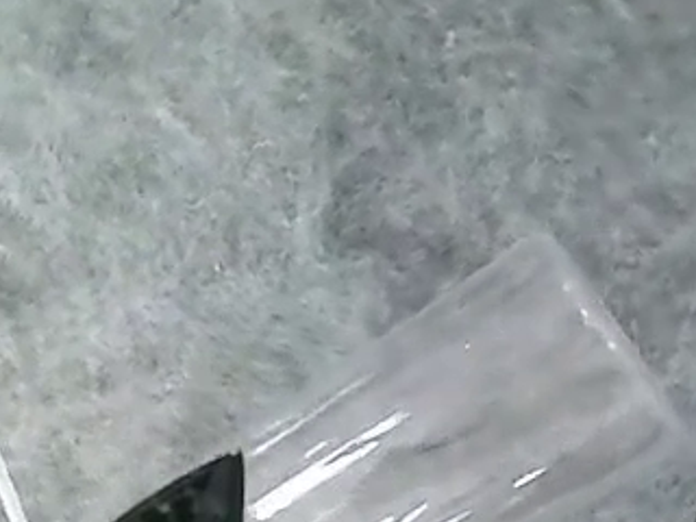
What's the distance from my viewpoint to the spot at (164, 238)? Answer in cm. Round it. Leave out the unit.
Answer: 19
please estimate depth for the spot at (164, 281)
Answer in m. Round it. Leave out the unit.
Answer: 0.19
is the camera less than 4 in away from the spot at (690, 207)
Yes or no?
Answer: no
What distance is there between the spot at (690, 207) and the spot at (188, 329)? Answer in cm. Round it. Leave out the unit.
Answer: 10
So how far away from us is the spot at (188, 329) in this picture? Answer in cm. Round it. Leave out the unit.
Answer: 19
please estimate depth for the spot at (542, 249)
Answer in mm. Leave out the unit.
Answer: 184
